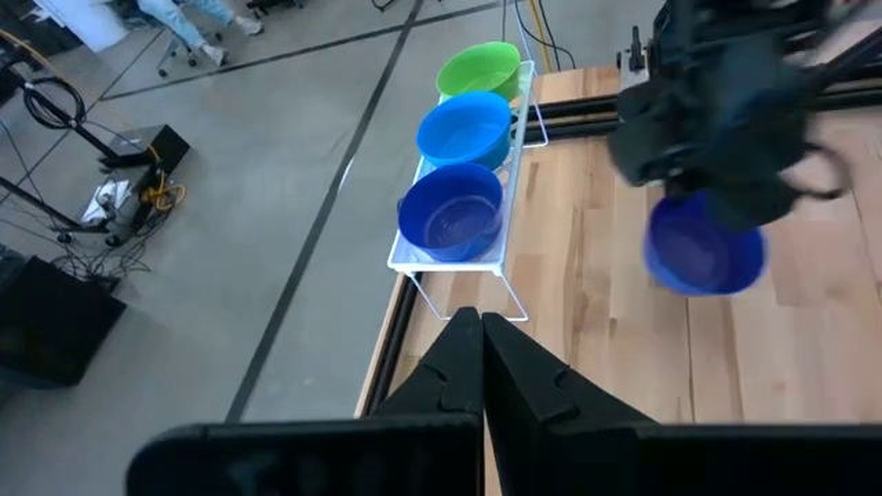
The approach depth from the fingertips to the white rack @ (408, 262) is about three hundred sixty-nine millimetres.
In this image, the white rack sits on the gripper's left.
